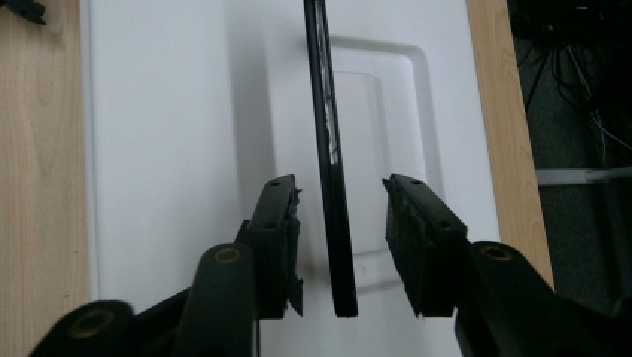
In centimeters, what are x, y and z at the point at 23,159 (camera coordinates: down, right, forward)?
(-1.2, -19.7, 21.7)

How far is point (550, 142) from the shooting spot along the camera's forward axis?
1.340 m

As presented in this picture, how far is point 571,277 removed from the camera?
51.42 inches

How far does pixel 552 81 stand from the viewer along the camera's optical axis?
4.532ft

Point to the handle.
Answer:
(328,149)

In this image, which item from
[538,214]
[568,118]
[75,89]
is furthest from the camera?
[568,118]

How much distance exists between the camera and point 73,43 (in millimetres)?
235

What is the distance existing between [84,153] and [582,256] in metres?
1.732

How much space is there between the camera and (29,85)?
223mm

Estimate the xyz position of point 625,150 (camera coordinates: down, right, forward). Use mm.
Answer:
(-124, 1406, 1462)

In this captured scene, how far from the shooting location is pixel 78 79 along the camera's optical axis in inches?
9.21

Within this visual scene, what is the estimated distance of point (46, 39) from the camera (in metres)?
0.229

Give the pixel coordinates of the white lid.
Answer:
[164, 134]

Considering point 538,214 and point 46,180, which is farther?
point 538,214

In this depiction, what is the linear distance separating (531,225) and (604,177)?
129.6 centimetres

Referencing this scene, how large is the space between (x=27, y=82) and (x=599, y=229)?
1882 millimetres

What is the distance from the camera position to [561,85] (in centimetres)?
139.8

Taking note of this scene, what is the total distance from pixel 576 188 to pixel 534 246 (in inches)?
51.87

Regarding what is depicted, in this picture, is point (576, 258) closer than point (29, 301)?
No
